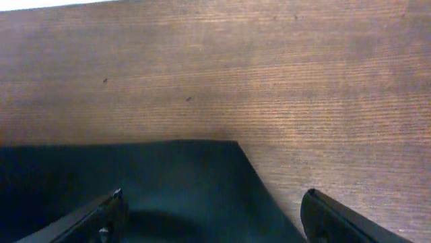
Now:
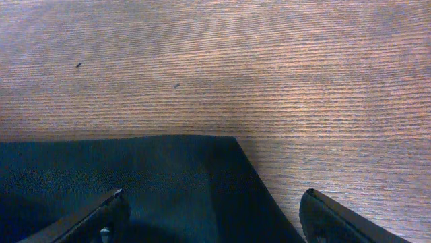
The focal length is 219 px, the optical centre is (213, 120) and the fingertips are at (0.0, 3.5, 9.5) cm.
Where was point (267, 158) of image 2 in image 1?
[263, 158]
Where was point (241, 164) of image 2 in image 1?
[242, 164]
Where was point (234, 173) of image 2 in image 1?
[236, 171]
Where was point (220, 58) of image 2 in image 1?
[224, 76]
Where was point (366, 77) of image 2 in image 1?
[343, 93]
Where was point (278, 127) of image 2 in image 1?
[272, 134]
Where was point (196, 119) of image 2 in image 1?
[204, 126]
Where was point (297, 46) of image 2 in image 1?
[288, 67]
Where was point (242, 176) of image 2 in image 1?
[243, 174]
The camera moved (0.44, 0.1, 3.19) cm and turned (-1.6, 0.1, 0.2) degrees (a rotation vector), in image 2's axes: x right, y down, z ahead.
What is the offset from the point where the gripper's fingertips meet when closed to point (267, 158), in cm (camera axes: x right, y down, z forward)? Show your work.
In image 1: (263, 158)
Lens distortion: small
Corrected for the turn = (263, 158) rotated by (1.6, -0.1, -0.2) degrees = (262, 152)
Parallax in y = 152 - 158 = -6 px, too small to triangulate
Estimated depth ≈ 13.6 cm
Right of the camera = (x - centre x) * depth / focal length = (267 - 213) * 13.6 / 219 = 3.4 cm
Down from the camera = (y - centre y) * depth / focal length = (158 - 120) * 13.6 / 219 = 2.4 cm
Offset = (right, down, depth) - fingertips = (3.4, 2.4, 13.6) - (0.0, 3.5, 9.5) = (3.4, -1.1, 4.1) cm
Is that point where the fingertips would close? no
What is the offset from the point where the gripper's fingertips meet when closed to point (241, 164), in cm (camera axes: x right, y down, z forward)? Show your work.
In image 1: (242, 164)
Lens distortion: small
Corrected for the turn = (242, 164) rotated by (1.6, -0.1, -0.2) degrees = (242, 158)
Parallax in y = 158 - 164 = -6 px, too small to triangulate
Estimated depth ≈ 13.4 cm
Right of the camera = (x - centre x) * depth / focal length = (241 - 213) * 13.4 / 219 = 1.7 cm
Down from the camera = (y - centre y) * depth / focal length = (164 - 120) * 13.4 / 219 = 2.7 cm
Offset = (right, down, depth) - fingertips = (1.7, 2.7, 13.4) - (0.0, 3.5, 9.5) = (1.7, -0.8, 3.9) cm
Is that point where the fingertips would close? no
